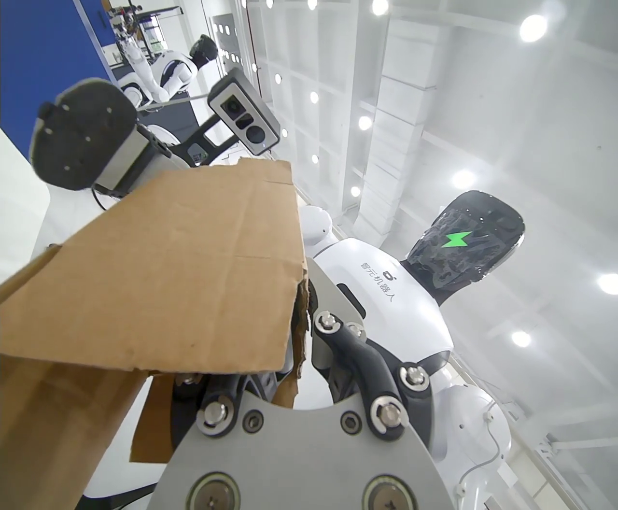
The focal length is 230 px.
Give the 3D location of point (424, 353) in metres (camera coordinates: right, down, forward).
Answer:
(0.188, 0.140, 0.345)

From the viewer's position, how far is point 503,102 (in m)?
2.637

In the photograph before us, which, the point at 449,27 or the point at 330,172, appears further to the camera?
the point at 330,172

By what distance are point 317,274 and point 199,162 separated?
0.714 ft

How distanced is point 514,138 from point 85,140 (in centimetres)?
411.7

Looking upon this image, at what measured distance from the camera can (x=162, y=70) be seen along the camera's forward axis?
177.1cm

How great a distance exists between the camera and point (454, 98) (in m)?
3.095

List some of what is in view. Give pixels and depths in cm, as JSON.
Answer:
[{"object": "carton wall", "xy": [193, 271], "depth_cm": 7.2}]

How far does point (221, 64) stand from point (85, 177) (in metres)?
7.723

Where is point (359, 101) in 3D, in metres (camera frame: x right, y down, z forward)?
(1.089, -2.975, 4.189)

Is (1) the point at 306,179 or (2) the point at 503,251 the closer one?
(2) the point at 503,251

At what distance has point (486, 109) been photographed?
9.289 ft

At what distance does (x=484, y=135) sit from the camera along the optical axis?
9.846 ft

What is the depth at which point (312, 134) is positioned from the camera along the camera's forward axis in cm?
582.5

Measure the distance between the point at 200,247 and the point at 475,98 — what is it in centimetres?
424.8

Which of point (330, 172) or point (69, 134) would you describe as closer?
point (69, 134)

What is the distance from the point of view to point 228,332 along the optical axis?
60 mm

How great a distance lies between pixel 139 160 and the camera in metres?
0.143
